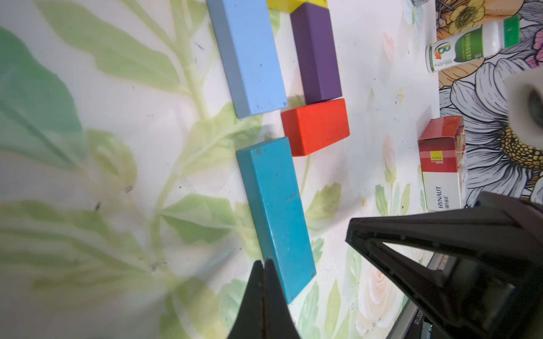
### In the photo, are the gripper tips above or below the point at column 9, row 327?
above

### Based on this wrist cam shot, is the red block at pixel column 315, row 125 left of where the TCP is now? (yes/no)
no

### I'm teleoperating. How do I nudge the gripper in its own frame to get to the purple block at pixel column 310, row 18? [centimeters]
right 3.0 cm, then up 11.3 cm, then forward 9.4 cm

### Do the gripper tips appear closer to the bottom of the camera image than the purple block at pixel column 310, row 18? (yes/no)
yes

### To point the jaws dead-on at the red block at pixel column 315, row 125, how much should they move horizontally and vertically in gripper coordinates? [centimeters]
right 3.4 cm, then up 5.1 cm

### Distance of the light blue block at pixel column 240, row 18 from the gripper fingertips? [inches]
~4.7 in

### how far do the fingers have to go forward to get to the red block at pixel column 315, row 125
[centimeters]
~6.6 cm

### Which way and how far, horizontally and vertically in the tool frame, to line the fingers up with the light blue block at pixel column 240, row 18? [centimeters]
left 1.3 cm, then up 10.6 cm

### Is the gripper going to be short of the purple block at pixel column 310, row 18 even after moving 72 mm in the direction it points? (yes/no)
yes

